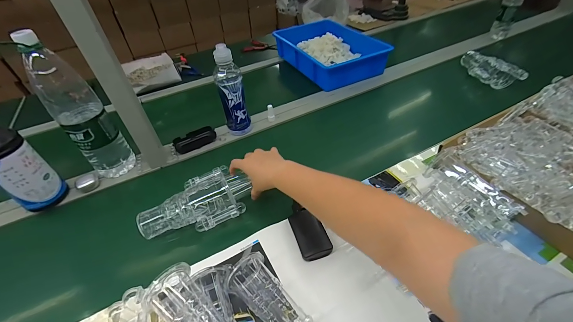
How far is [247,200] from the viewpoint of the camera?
566 mm

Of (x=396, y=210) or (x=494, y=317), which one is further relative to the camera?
(x=396, y=210)

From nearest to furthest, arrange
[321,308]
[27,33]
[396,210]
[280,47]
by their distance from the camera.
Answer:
[396,210] < [321,308] < [27,33] < [280,47]

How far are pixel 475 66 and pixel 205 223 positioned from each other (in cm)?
97.8

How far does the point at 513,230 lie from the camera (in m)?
0.42

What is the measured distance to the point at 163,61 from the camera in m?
1.09

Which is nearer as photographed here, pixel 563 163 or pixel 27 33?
pixel 27 33

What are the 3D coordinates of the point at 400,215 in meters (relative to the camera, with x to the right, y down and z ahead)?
(0.123, 0.059, 0.285)

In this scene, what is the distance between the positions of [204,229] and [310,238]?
199 mm

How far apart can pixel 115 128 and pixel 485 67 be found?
3.669 feet

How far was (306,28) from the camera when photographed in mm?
1124

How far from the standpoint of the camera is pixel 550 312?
0.587 ft

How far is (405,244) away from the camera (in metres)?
0.28

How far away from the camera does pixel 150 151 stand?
0.62m

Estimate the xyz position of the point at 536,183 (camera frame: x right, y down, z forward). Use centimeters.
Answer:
(44.1, 4.0, 46.7)

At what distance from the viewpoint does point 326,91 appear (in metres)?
0.90

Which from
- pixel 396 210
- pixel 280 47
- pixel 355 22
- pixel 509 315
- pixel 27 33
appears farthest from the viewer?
pixel 355 22

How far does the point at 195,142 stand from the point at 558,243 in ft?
2.52

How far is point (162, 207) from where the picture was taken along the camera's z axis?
0.50m

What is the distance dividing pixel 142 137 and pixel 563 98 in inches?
39.33

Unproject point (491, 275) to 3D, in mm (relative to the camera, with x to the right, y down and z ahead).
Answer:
(165, 92, 214)

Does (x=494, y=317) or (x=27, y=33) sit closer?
(x=494, y=317)

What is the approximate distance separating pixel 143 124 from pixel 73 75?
5.95 inches
